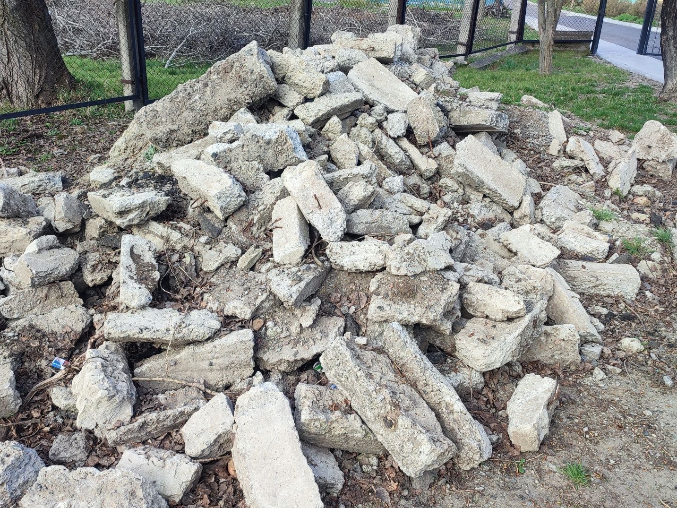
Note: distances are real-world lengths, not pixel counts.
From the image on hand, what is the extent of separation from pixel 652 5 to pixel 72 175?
50.2 feet

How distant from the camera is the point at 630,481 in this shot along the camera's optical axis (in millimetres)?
3338

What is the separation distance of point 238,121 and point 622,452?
12.2 ft

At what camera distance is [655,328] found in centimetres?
477

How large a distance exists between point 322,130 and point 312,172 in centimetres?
132

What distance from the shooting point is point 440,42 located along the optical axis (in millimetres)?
14939

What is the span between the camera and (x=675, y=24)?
37.3 ft

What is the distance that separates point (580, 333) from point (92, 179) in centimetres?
381

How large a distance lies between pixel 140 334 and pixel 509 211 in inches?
141

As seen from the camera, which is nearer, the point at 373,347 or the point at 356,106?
the point at 373,347

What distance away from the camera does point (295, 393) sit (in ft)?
11.2

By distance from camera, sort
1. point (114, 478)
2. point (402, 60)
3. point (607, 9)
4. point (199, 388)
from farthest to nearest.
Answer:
point (607, 9) > point (402, 60) > point (199, 388) > point (114, 478)

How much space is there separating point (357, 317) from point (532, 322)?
3.58 ft

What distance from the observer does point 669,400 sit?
4.00 meters

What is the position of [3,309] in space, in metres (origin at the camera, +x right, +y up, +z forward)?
(-2.15, -0.36, 3.77)

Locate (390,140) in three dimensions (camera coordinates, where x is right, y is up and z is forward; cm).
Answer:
(48, 106, 575)

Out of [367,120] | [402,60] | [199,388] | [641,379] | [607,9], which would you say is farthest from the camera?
[607,9]

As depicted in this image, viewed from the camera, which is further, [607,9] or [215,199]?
[607,9]

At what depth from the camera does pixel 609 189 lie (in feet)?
21.8

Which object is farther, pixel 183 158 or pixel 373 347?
pixel 183 158

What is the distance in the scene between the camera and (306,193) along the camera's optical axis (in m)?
4.25

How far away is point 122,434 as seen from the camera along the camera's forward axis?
312 centimetres

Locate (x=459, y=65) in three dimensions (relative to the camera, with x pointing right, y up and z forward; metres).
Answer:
(2.72, 4.24, 14.09)
